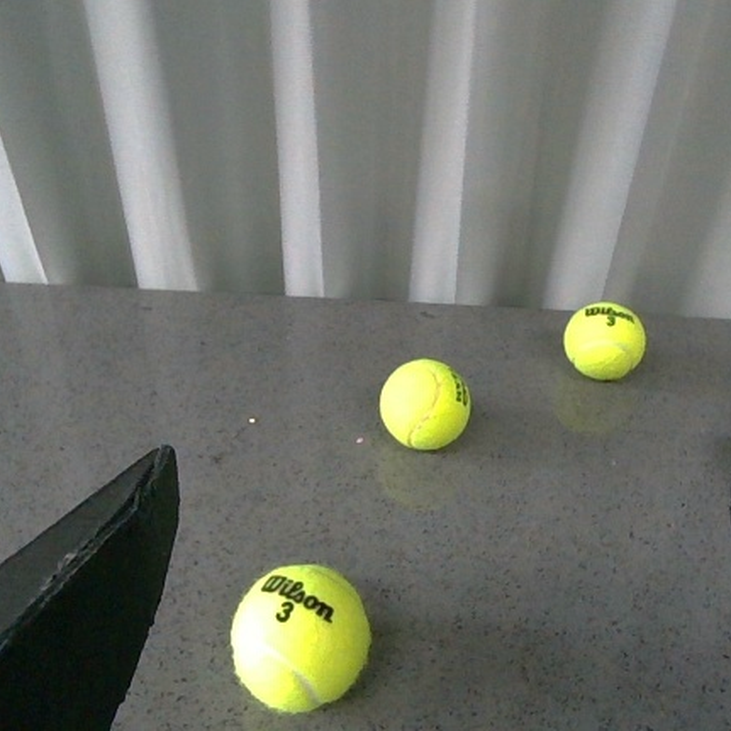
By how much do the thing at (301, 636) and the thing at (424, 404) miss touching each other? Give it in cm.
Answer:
15.5
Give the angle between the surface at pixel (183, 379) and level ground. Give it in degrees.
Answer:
0
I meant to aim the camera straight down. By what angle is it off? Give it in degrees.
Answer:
57
